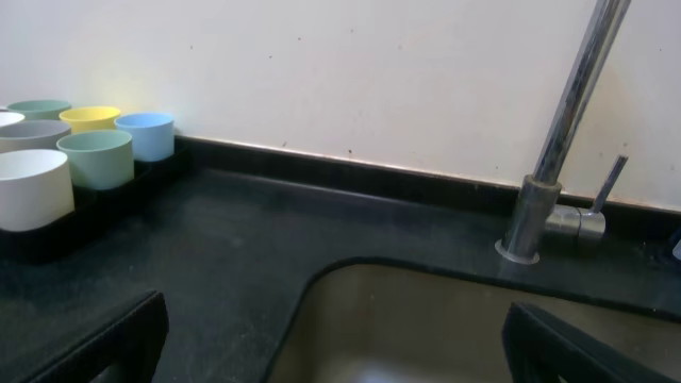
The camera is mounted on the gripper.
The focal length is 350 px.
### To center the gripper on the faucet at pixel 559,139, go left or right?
Right

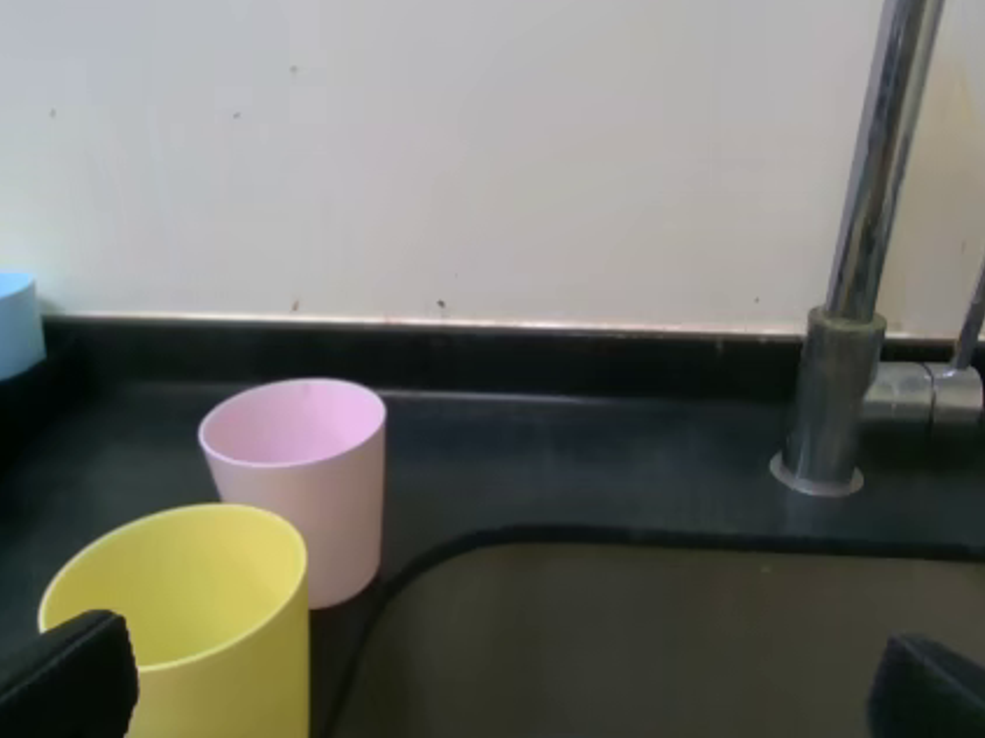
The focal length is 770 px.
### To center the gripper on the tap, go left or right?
Right

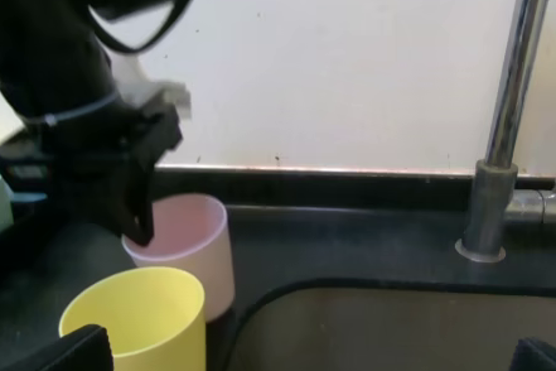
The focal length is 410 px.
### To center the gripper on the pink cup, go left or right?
Left

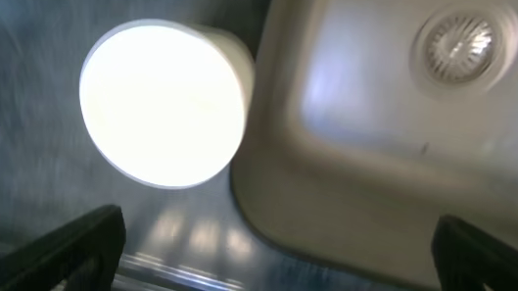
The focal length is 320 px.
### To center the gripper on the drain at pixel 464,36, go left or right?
Right

